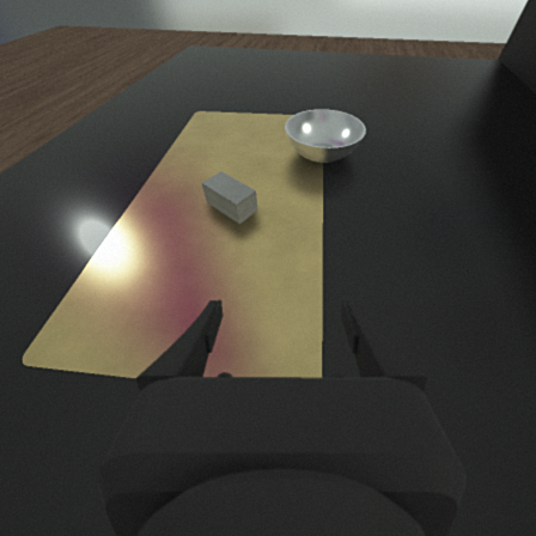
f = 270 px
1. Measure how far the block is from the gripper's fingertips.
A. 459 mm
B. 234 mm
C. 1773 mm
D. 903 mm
B
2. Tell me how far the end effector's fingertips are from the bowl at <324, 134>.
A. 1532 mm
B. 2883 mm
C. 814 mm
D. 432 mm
D
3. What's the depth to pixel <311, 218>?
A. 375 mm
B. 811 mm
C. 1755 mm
A
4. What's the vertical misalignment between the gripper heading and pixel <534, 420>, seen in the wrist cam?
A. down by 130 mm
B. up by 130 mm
A
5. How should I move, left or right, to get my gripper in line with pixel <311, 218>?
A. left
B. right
B
